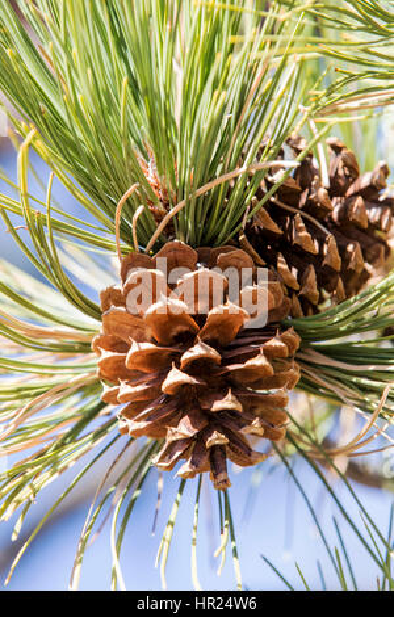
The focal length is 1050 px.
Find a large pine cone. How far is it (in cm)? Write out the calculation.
Pixel: (197, 364)
Edges: (147, 256), (242, 464)
Size in pixels = sqrt((242 - 147)^2 + (464 - 256)^2) = 229 px
Real size ≈ 8.2 cm
Depth = focal length * real size / size in pixels = 1050 * 8.2 / 229 = 37.6 cm
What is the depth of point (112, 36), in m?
0.37
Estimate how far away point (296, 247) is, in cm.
40.3
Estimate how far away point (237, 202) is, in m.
0.38
